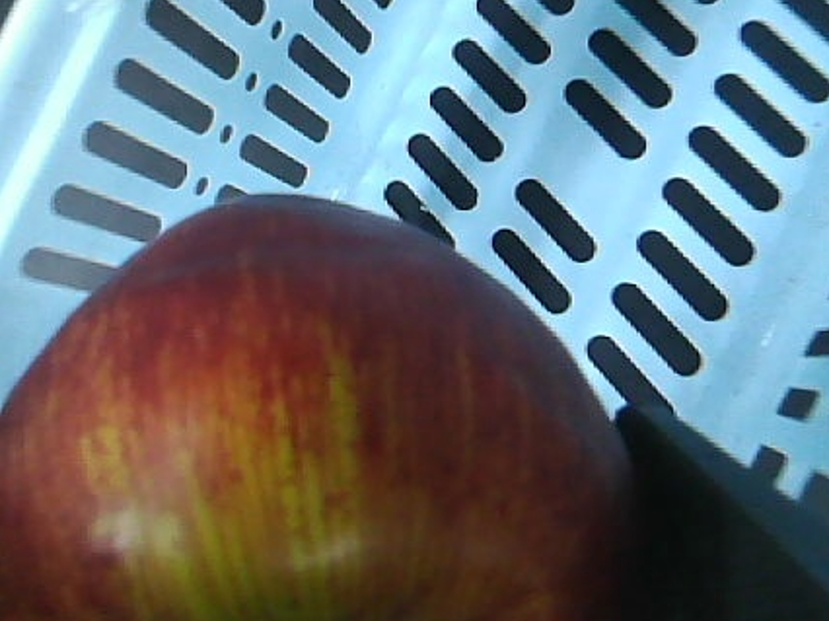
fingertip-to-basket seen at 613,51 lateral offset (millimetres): right: 94
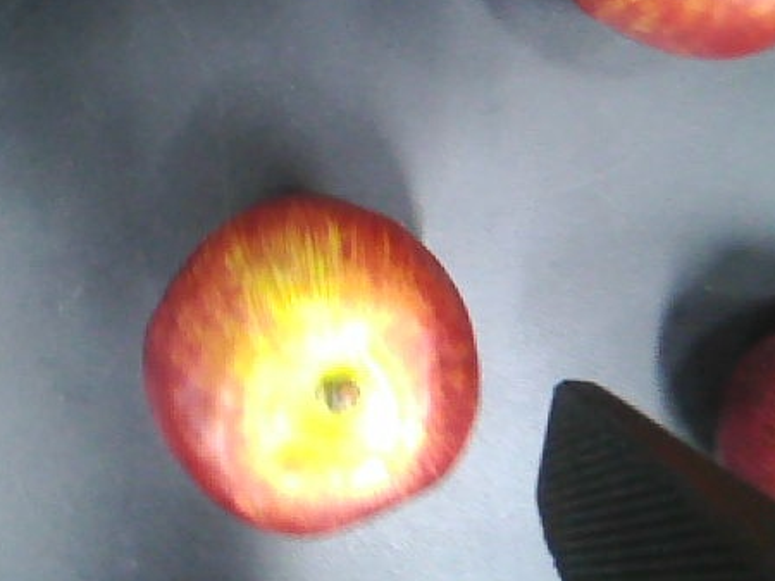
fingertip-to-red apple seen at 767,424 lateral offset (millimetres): right: 123
